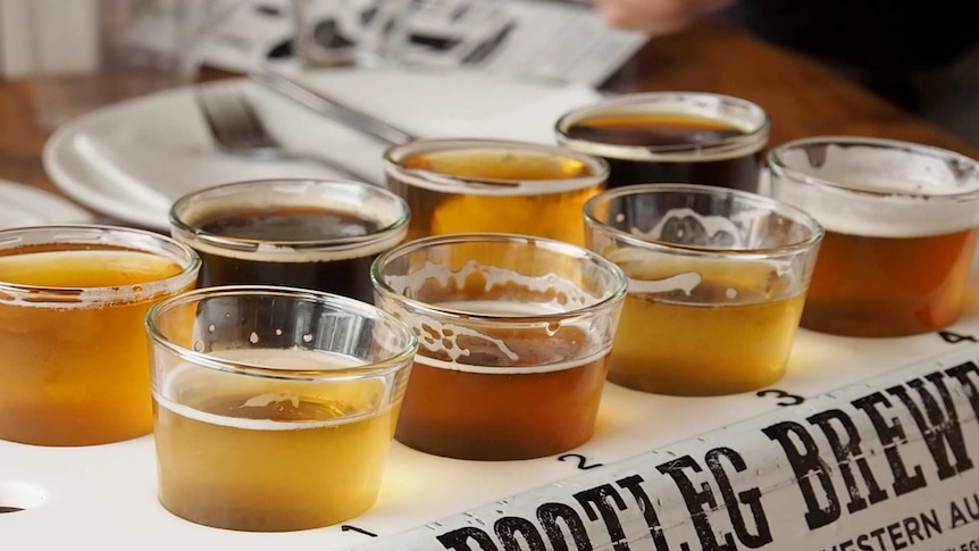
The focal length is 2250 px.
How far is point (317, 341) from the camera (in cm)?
64.9
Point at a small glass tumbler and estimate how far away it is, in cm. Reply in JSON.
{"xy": [274, 405], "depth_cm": 61.0}
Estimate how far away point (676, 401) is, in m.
0.712
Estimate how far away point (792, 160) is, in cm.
81.2
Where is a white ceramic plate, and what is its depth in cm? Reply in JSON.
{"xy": [185, 151], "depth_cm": 105.9}
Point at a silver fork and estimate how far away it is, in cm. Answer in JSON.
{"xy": [253, 132], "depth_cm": 107.9}
